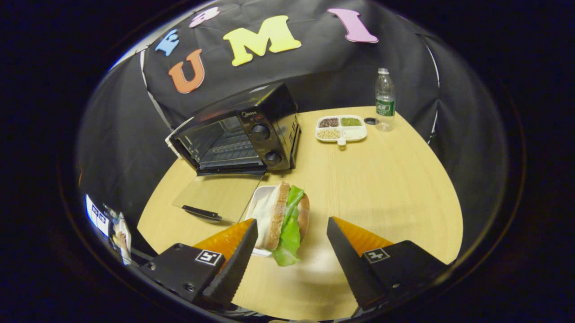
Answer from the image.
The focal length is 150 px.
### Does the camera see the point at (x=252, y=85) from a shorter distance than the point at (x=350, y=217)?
no

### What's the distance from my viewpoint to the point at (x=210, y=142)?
roughly 18.1 inches

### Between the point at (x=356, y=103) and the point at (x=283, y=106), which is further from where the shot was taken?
the point at (x=356, y=103)

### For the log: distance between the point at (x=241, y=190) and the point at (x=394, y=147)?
roughly 15.7 inches

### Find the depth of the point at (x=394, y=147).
roughly 11.3 inches

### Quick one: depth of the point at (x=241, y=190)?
roughly 13.2 inches

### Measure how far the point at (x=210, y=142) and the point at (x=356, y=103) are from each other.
roughly 23.7 inches

